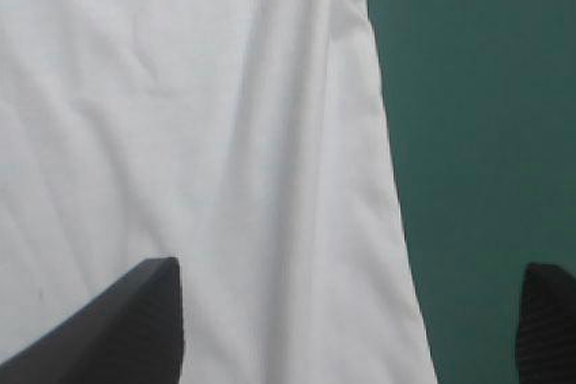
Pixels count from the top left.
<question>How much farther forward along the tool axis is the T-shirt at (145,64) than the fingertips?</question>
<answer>5.2 inches</answer>
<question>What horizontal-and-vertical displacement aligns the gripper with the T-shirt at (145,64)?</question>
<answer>2.9 inches left, then 0.4 inches up</answer>
